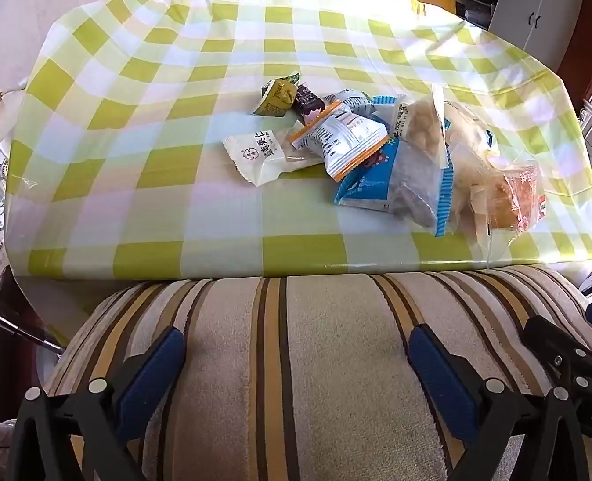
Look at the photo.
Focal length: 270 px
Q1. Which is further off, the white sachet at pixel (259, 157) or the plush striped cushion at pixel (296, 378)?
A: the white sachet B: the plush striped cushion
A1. A: the white sachet

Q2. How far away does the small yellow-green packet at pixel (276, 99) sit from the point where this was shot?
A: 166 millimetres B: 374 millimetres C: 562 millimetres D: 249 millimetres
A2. D: 249 millimetres

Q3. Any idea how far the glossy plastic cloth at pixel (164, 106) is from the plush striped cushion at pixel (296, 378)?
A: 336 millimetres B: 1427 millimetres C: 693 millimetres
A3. A: 336 millimetres

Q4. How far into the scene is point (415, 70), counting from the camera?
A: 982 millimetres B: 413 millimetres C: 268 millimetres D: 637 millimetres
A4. B: 413 millimetres

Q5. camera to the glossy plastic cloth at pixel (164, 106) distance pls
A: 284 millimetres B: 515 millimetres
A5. A: 284 millimetres

